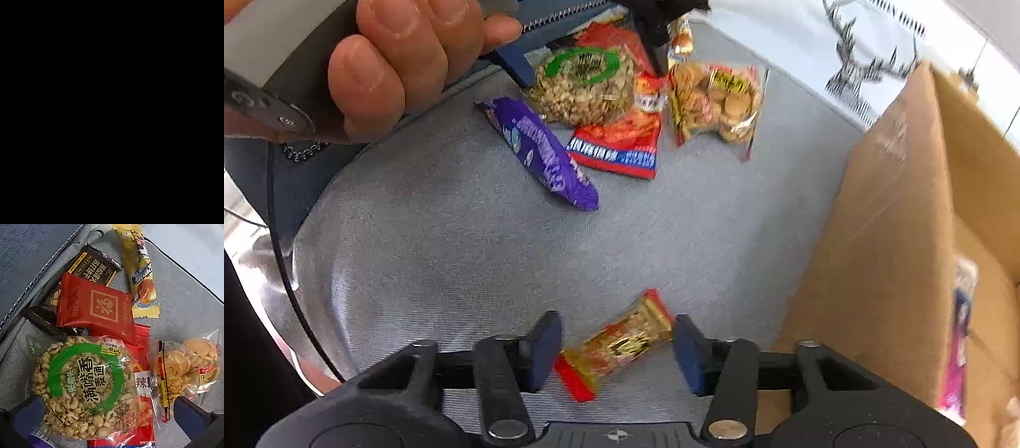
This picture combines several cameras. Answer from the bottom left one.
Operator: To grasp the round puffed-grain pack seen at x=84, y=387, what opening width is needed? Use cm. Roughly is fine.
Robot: Around 8 centimeters, I'd say.
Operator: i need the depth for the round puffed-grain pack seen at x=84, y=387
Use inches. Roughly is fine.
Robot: I'd say 7 inches.
